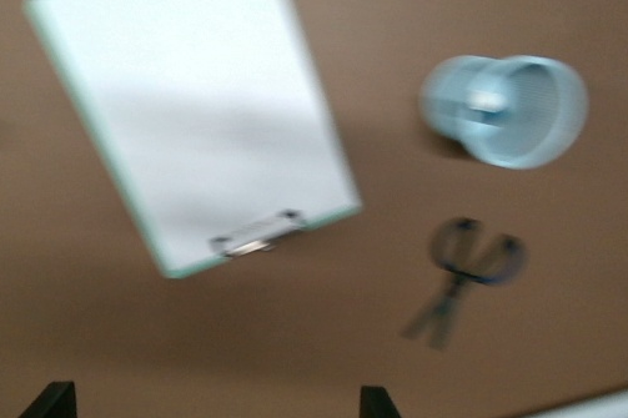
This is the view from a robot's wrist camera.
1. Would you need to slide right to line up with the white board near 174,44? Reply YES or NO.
NO
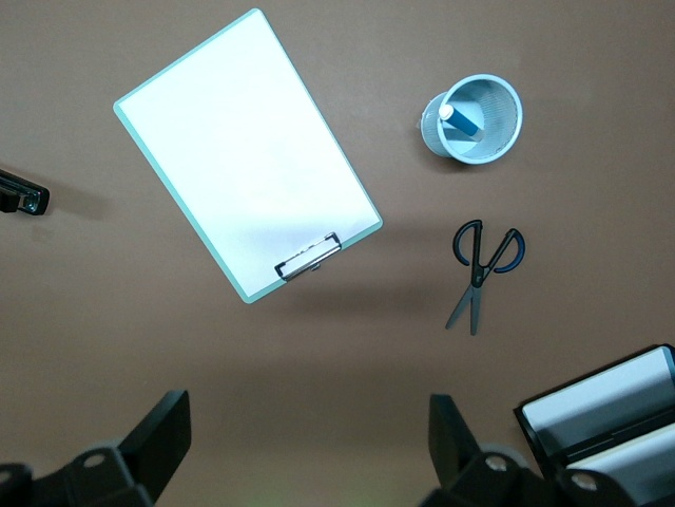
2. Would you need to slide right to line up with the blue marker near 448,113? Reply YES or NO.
YES
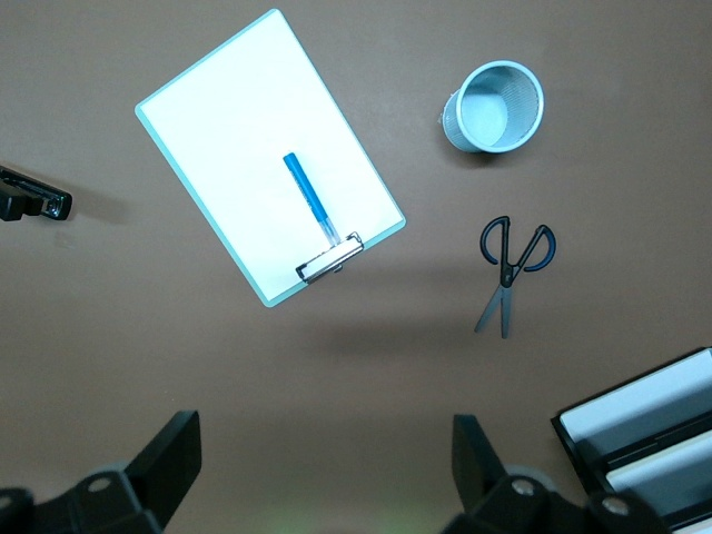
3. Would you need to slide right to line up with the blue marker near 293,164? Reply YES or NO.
NO
